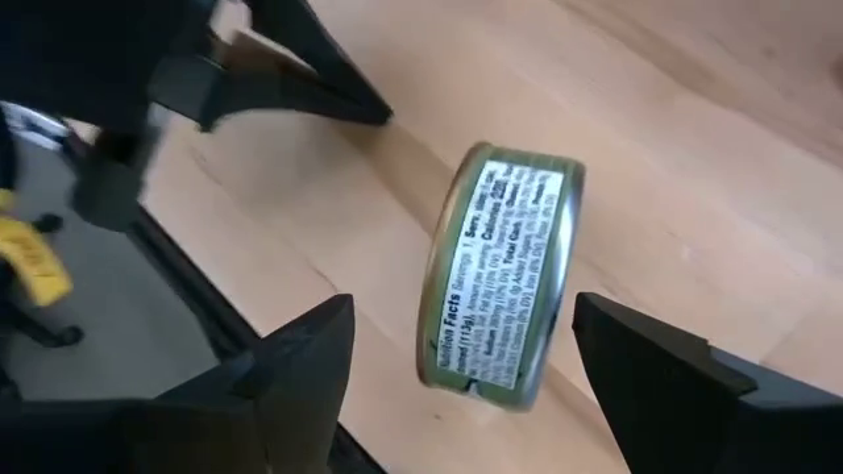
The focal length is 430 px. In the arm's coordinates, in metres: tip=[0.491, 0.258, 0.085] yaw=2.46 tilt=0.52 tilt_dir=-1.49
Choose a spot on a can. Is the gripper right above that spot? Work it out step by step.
Can: pixel (498, 261)
Spot straight below the gripper: (472, 311)
Error right in the image ≈ 0.008 m
Error up in the image ≈ 0.013 m
Image right, in the arm's axes = (cos(yaw), sin(yaw)) = (cos(2.46), sin(2.46)) = (-0.777, 0.630)
Image up, in the arm's axes = (-sin(yaw), cos(yaw)) = (-0.630, -0.777)
Move = error right · image right + error up · image up = 0.008 · (-0.777, 0.630) + 0.013 · (-0.630, -0.777) = (-0.014, -0.005) m
New position = tip + move = (0.491, 0.258) + (-0.014, -0.005) = (0.477, 0.253) m
Distance to move = √((-0.014)² + (-0.005)²) = 0.015 m
Lined up (within 0.02 m)? 0.015 < 0.02, so yes
